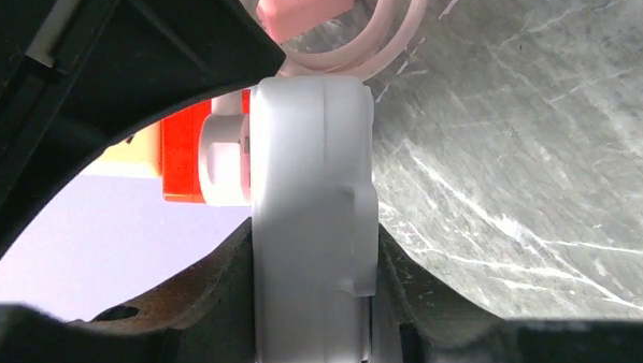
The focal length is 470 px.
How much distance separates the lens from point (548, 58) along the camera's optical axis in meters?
0.189

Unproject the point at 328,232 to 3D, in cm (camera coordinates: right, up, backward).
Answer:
(0.2, -1.2, -11.2)

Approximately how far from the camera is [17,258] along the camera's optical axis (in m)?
0.589

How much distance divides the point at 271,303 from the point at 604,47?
0.150 meters

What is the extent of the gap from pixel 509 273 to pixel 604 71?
0.146 m

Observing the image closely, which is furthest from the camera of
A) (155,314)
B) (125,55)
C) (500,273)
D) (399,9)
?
(500,273)

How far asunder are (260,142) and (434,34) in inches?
6.57

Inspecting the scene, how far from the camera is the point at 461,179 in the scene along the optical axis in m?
0.278

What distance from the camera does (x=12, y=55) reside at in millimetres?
94

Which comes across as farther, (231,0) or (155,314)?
(231,0)

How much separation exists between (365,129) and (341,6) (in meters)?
0.205

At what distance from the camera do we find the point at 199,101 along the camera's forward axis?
0.161 m

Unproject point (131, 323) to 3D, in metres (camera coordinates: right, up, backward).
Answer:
(-0.028, -0.021, -0.069)

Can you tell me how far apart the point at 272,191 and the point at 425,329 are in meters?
0.056

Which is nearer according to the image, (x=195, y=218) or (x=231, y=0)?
(x=231, y=0)

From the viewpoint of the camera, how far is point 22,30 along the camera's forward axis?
9.3cm

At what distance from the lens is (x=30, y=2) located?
92 millimetres

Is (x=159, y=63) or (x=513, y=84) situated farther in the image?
(x=513, y=84)

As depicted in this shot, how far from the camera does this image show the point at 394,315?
8.0 cm

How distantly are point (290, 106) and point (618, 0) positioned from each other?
12.7 centimetres

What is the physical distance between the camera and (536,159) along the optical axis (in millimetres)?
220

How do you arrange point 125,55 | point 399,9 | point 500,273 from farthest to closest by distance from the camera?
point 500,273
point 399,9
point 125,55

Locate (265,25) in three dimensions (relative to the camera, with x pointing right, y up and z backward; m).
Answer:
(-0.033, 0.092, -0.273)
